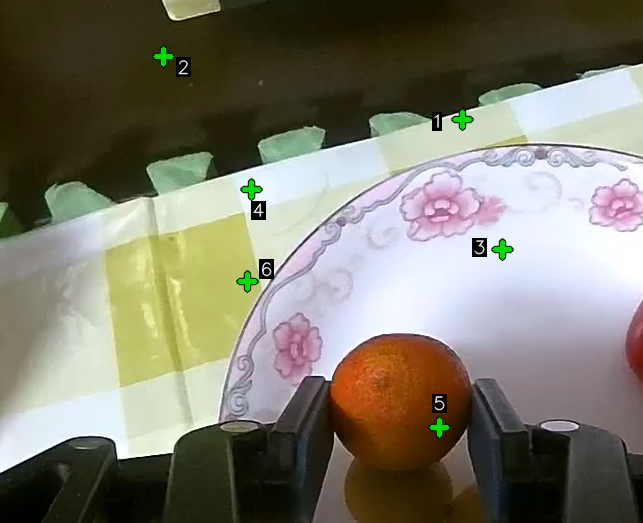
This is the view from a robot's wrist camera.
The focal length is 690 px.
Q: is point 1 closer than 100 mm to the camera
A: no
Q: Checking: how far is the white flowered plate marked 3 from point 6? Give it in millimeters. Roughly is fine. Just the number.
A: 87
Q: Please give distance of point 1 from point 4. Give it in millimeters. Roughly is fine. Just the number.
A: 86
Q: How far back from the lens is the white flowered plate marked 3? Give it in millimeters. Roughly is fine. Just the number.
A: 218
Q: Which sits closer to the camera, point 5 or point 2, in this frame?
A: point 5
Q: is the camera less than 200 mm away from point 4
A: no
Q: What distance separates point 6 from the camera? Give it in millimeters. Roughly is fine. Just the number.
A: 240
